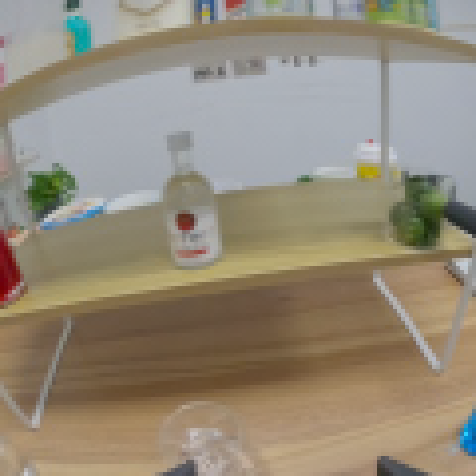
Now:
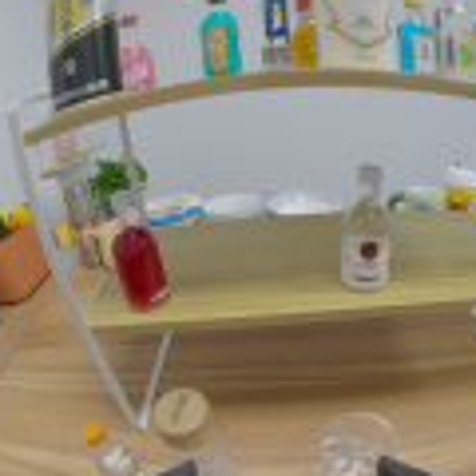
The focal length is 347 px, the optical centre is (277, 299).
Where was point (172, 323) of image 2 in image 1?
[25, 314]
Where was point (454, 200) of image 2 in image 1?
[365, 177]
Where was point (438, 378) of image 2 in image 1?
[331, 362]
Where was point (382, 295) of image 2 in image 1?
[215, 270]
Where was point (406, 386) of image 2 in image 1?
[293, 373]
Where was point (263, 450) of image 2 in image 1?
[137, 445]
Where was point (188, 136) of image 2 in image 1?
[120, 141]
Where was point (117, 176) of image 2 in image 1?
[47, 187]
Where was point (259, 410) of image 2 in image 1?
[137, 405]
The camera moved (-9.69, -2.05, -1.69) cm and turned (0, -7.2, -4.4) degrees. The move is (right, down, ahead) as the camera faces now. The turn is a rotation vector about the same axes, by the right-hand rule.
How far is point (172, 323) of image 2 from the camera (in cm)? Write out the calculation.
Match in image 1: (25, 314)
Lens distortion: too large to triangulate
Depth by eye ≈ 26.6 cm
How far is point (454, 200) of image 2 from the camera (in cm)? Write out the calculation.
Match in image 1: (365, 177)
Lens distortion: too large to triangulate
Depth by eye ≈ 66.6 cm
